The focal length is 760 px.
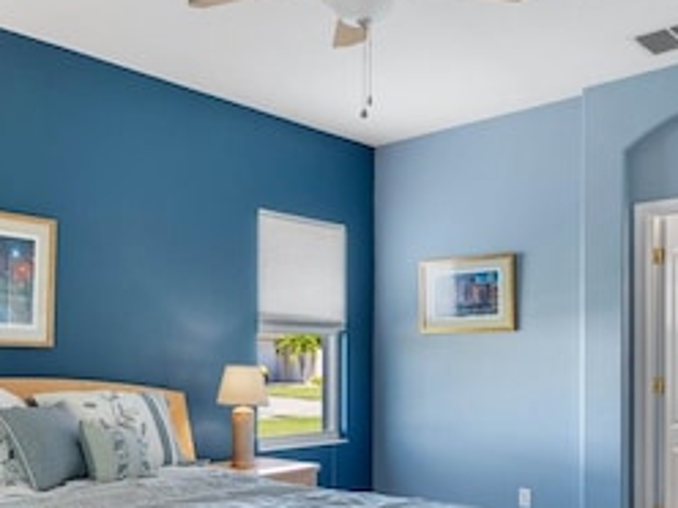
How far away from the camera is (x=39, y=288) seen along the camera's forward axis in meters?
3.51

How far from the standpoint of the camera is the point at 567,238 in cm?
489

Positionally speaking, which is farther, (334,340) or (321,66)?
(334,340)

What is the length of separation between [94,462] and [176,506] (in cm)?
62

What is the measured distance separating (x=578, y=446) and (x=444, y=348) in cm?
106

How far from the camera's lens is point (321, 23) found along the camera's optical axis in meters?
3.69

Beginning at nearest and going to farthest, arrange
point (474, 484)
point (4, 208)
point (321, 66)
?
1. point (4, 208)
2. point (321, 66)
3. point (474, 484)

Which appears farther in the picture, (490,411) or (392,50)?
(490,411)

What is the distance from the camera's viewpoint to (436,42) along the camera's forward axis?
13.1 feet

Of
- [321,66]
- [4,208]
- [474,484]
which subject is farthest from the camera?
[474,484]

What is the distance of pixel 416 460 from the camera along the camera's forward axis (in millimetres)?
5267

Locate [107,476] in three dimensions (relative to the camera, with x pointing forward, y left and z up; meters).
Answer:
(2.80, 0.92, -0.88)

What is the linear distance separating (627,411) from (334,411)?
182cm

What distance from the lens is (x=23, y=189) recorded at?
3550 millimetres

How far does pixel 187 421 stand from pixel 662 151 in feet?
9.95

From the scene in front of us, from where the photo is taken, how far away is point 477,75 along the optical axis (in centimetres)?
447

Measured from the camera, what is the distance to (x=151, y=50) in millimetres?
3892

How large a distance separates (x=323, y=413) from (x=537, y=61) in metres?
2.54

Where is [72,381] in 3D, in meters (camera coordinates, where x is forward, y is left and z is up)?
(3.54, 1.33, -0.63)

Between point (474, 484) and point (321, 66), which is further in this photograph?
point (474, 484)

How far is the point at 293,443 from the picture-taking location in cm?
492

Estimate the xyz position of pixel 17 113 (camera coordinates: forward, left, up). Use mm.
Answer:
(3579, 1560, 675)

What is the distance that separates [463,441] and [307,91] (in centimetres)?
245
